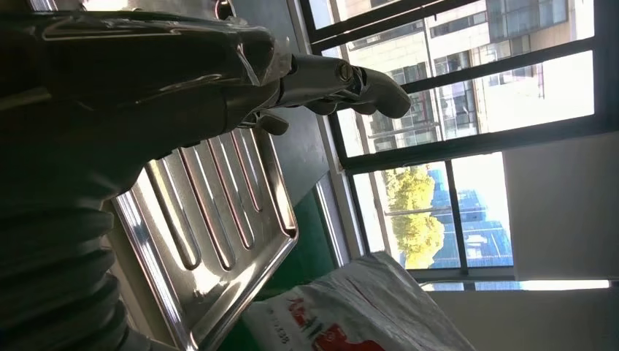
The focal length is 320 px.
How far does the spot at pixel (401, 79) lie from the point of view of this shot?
2535 mm
